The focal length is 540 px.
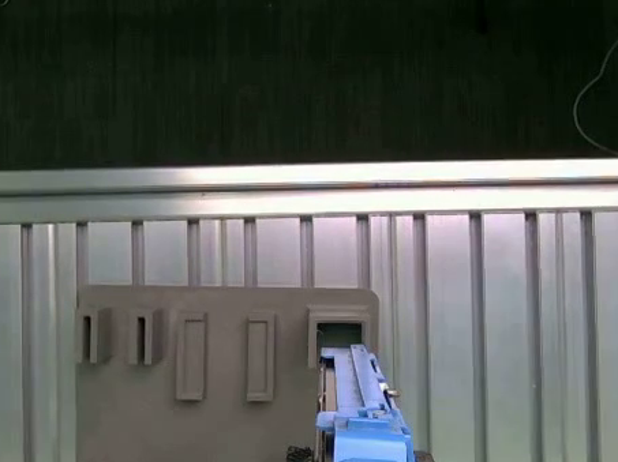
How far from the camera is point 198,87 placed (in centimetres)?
121.4

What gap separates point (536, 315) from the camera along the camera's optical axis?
0.38 m

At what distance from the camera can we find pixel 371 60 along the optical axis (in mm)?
1206

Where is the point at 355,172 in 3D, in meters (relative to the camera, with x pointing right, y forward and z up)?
(0.033, 0.379, 0.041)

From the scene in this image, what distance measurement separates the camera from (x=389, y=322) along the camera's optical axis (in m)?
0.38

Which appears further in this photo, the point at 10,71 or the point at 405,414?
the point at 10,71

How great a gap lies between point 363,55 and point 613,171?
90.8 cm

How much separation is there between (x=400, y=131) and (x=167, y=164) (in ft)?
1.71

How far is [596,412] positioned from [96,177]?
391 mm

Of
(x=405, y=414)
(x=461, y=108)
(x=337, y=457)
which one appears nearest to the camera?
(x=337, y=457)

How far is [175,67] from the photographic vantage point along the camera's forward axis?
3.997ft

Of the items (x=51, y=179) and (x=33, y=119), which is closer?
(x=51, y=179)

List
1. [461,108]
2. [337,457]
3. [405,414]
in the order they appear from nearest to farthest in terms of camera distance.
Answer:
[337,457] < [405,414] < [461,108]

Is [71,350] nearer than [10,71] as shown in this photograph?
Yes

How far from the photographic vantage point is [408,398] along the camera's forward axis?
0.37 metres

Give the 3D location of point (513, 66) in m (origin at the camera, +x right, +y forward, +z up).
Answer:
(0.459, 1.198, 0.370)

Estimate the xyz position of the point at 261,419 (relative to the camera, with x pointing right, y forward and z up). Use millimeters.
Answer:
(-32, 365, -128)

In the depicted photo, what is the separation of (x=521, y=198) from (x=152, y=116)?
100.1 cm

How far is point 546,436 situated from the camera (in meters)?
0.37

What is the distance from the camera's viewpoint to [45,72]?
122.5 centimetres

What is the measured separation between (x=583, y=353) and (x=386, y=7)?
3.352 feet

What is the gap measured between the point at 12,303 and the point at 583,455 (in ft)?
1.37

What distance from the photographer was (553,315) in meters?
0.37
